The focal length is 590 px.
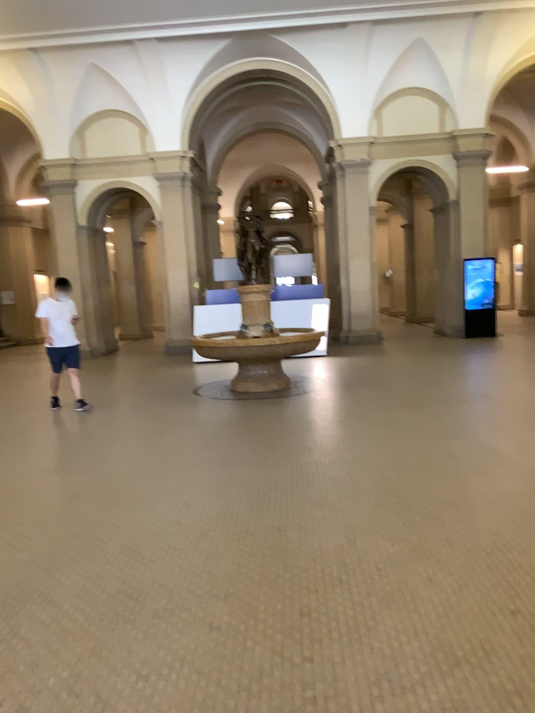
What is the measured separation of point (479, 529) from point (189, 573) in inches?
64.4

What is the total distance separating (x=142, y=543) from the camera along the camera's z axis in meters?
3.44

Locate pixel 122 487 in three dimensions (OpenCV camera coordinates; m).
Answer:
(-1.08, 0.99, 4.41)

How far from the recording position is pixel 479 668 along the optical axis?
2197mm

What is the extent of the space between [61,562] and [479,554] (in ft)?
7.35

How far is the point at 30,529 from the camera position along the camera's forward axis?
3.76 metres

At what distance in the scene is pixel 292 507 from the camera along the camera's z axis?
3.87 meters

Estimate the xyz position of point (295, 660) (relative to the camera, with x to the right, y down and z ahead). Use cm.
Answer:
(10, 119, 230)

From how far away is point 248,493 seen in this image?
4160 mm

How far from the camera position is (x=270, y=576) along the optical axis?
2.96 meters

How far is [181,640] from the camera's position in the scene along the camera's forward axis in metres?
2.46

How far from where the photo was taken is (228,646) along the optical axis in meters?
2.41

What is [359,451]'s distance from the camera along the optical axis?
4.95 m

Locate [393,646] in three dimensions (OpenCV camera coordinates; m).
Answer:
(0.49, 1.16, 2.35)

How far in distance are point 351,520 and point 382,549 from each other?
1.36 ft
